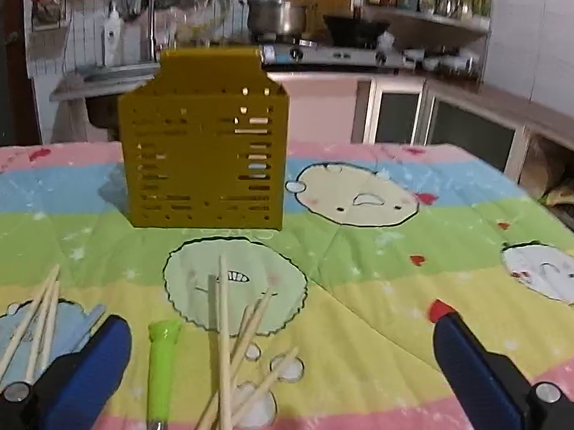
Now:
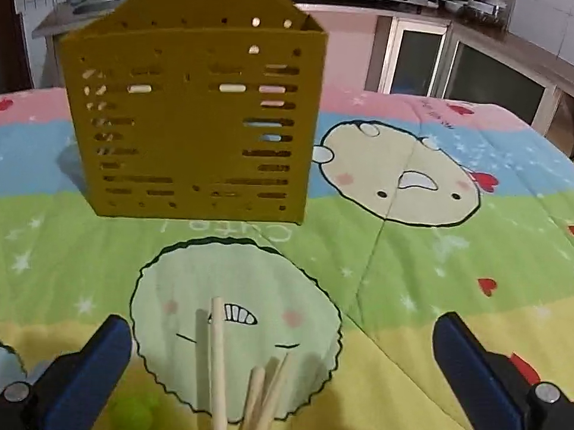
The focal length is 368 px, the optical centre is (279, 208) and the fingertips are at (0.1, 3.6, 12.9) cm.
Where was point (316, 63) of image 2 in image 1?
[283, 116]
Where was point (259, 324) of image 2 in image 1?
[250, 281]
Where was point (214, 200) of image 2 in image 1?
[219, 213]
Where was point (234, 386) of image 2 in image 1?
[233, 316]
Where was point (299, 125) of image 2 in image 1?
[274, 158]
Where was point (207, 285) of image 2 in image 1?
[215, 261]
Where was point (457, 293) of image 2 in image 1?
[393, 264]
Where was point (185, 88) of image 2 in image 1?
[200, 135]
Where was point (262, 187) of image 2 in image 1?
[252, 202]
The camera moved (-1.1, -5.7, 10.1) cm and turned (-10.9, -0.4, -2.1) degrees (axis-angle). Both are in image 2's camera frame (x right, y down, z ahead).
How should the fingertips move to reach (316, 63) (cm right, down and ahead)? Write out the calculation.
Same point in image 1: (283, 116)
Lens distortion: too large to triangulate
Depth ~ 18.4 cm
Right of the camera ~ 1.9 cm
Down from the camera ~ -7.7 cm
Offset = (right, down, depth) - fingertips = (1.9, -7.7, 18.4) - (0.1, 3.6, 12.9) = (1.8, -11.3, 5.5) cm
Between the fingers? no
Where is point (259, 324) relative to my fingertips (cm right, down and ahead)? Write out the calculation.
Same point in image 1: (250, 281)
Lens distortion: small
With the camera's turn undone = (250, 281) rotated by (10.9, 0.4, 2.1) degrees = (252, 209)
Disparity in y = 209 - 324 = -115 px
Pixels from centre = 209 - 208 = 1 px
Depth = (focal length * move down - pixels from centre * move ahead) / disparity = (368 * (-5.7) - 1 * 10.1) / (-115) = (-2097.6 - 10.1) / (-115) = -2107.7 / (-115) = 18.3 cm
Right of the camera ~ -1.1 cm
Down from the camera ~ 6.0 cm
Offset = (right, down, depth) - fingertips = (-1.1, 6.0, 18.3) - (0.1, 3.6, 12.9) = (-1.2, 2.4, 5.4) cm
Between the fingers? no
